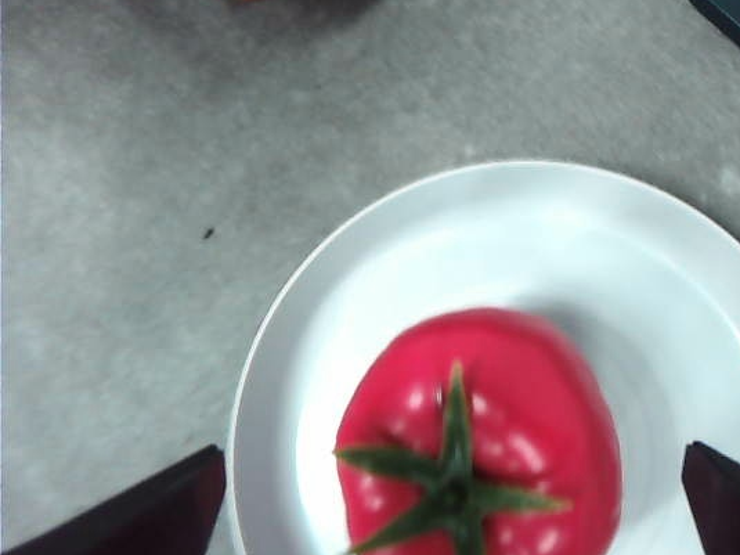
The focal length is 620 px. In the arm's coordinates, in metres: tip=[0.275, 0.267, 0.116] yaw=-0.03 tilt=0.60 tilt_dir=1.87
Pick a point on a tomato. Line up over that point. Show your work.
Tomato: pixel (480, 468)
Going straight down, the gripper lands at: (473, 460)
Gap right in the picture ≈ 0.001 m
Gap up in the picture ≈ -0.002 m
Picture right, in the arm's axes = (cos(yaw), sin(yaw)) = (cos(-0.03), sin(-0.03)) = (1.000, -0.030)
Picture up, in the arm's axes = (-sin(yaw), cos(yaw)) = (0.030, 1.000)
Move = gap right * picture right + gap up * picture up = 0.001 * (1.000, -0.030) + (-0.002) * (0.030, 1.000) = (0.001, -0.002) m
Goal = tip + move = (0.275, 0.267) + (0.001, -0.002) = (0.276, 0.265) m
Length of the move = sqrt(0.001^2 + (-0.002)^2) = 0.002 m
Lined up before the move (within 0.02 m)? 0.002 < 0.02, so yes
